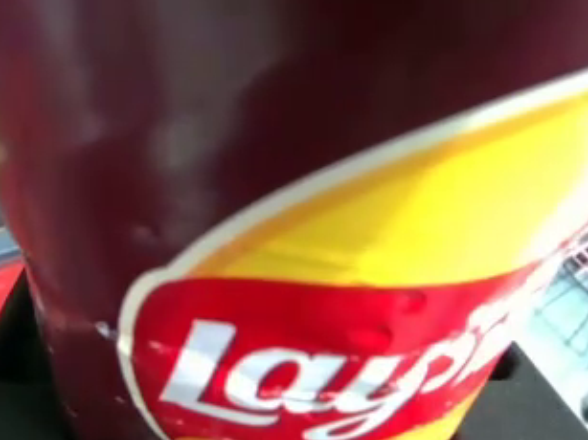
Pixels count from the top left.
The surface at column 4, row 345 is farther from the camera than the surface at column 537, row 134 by 4.0 cm.
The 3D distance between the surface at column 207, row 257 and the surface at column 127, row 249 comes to 0.6 cm.
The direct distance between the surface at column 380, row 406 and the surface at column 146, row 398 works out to 2.2 cm.
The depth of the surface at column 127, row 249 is 4.8 cm.
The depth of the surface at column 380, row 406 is 6.1 cm.
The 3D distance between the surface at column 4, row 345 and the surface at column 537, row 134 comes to 7.2 cm.
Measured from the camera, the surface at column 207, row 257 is 4.8 cm away.
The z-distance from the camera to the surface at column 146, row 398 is 6.0 cm.
